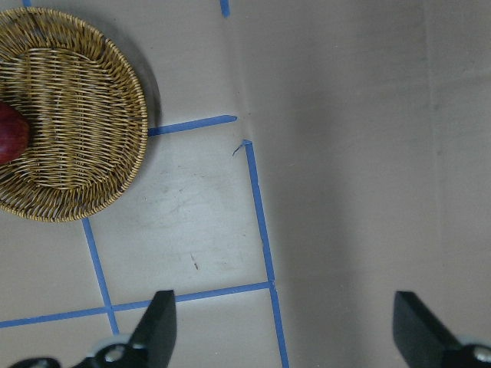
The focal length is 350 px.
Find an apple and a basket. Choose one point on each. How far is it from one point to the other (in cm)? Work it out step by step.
Apple: pixel (14, 126), depth ≈ 40.9 cm
Basket: pixel (67, 78), depth ≈ 43.7 cm
Offset in the image plane ≈ 7.9 cm
Depth offset = 43.7 - 40.9 = 2.8 cm
Total distance = √(offset in the image plane² + depth offset²) = √(7.9² + 2.8²) = 8.4 cm
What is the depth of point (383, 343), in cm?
51.7
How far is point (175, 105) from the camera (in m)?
0.451
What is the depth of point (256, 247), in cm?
48.8
